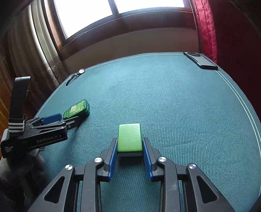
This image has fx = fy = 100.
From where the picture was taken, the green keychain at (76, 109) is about 7.4 in away.
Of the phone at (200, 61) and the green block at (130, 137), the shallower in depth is the green block.
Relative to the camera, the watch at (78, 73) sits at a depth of 16.9 in.
